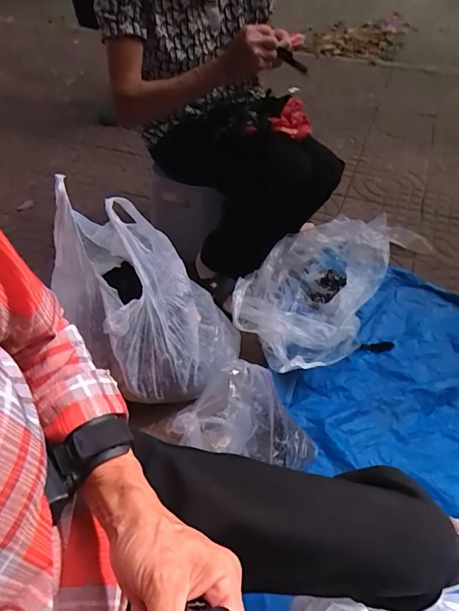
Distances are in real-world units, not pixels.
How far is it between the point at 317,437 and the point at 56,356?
25.54 inches

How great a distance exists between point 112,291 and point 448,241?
1.085m

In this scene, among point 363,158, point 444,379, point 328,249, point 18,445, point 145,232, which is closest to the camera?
point 18,445

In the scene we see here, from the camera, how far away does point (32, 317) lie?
0.989ft

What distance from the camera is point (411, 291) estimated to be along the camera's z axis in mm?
1137

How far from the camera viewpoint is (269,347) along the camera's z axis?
96.0 centimetres

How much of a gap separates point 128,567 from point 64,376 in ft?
0.504

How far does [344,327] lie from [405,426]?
0.784 ft

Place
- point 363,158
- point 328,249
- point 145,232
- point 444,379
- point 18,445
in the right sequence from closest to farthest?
point 18,445 → point 145,232 → point 444,379 → point 328,249 → point 363,158

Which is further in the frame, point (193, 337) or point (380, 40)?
point (380, 40)

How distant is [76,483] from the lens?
31.6cm

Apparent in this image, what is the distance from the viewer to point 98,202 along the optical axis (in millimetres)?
1507

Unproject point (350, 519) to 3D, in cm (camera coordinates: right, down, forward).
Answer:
(10.8, 19.0, 37.6)

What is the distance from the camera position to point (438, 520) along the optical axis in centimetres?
37.1

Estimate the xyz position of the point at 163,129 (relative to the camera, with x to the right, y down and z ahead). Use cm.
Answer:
(-15.2, -40.5, 97.5)

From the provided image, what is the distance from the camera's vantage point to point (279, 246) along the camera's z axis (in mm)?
1024

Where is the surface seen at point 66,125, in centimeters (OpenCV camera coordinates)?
(-67.6, -74.5, 175.5)

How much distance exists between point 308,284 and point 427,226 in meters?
0.528

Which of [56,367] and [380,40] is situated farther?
[380,40]

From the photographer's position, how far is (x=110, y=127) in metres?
1.738

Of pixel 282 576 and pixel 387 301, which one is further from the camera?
pixel 387 301

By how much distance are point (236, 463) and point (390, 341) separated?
27.52 inches

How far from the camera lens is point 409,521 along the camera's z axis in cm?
36.7
